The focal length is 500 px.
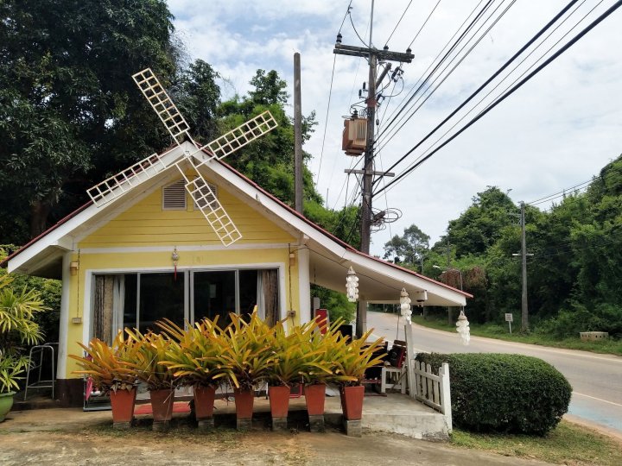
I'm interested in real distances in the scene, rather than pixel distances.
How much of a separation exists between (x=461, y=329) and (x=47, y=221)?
14.7 metres

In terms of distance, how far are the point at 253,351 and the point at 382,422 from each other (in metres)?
2.33

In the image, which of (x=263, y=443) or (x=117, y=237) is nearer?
(x=263, y=443)

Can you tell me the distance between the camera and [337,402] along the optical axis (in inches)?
318

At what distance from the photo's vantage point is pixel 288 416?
6680 millimetres

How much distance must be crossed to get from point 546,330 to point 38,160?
28045 mm

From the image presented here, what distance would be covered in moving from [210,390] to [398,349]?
15.6 ft

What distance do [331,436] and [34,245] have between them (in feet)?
17.5

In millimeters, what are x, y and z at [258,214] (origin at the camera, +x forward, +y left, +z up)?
(8922, 934, 332)

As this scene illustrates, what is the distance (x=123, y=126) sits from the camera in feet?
53.2

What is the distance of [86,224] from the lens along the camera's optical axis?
8.42 meters

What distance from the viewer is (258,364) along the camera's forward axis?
6.07m

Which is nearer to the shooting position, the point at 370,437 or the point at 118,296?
the point at 370,437

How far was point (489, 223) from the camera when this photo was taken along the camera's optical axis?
2103 inches

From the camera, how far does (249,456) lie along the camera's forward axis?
533 centimetres

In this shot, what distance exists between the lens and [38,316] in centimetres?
1011

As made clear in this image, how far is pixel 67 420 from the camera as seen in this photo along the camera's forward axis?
23.2ft

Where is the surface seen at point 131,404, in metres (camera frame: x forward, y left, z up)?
(6.36, 2.28, -2.19)

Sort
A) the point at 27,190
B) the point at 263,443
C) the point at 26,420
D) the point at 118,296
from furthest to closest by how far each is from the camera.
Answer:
the point at 27,190 → the point at 118,296 → the point at 26,420 → the point at 263,443

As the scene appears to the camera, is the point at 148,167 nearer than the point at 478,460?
No

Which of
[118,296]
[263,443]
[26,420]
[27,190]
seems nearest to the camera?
[263,443]

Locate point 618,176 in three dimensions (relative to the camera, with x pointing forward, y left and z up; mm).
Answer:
(29188, -17956, 3308)

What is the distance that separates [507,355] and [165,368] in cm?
593
